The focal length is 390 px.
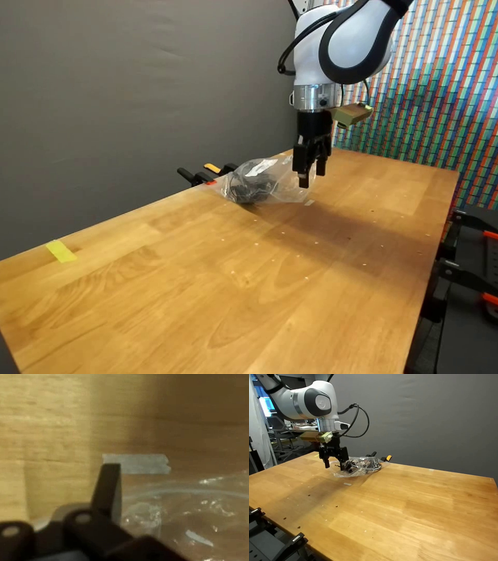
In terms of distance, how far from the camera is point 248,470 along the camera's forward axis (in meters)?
0.23

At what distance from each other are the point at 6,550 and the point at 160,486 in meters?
0.15

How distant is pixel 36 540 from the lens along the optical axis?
11.4 cm

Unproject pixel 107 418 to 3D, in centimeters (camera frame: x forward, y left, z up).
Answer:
(23.5, 1.0, 2.9)

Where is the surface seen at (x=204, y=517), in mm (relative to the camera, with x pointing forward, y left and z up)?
(248, -51, -31)

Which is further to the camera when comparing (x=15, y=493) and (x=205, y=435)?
(x=15, y=493)

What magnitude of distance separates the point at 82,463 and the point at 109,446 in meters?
0.02

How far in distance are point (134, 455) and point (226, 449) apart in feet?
0.18

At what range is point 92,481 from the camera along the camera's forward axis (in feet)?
0.82

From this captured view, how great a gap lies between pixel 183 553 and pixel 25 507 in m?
0.10

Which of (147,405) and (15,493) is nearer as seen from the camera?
(147,405)

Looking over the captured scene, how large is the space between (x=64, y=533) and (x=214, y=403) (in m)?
0.14

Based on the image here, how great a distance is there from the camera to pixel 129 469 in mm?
243

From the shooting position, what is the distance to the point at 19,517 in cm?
26.2

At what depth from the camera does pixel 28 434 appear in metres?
0.24

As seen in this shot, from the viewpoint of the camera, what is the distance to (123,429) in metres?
0.24

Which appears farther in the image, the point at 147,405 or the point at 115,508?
the point at 147,405

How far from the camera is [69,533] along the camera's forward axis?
0.364 feet

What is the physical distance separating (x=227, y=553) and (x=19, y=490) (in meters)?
0.14

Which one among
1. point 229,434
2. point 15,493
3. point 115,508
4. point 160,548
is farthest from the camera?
point 15,493

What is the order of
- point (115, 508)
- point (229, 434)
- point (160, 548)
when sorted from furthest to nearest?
1. point (229, 434)
2. point (115, 508)
3. point (160, 548)

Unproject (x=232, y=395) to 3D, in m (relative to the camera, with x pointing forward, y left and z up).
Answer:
(0.223, -0.063, 0.042)

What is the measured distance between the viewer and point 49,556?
0.11m
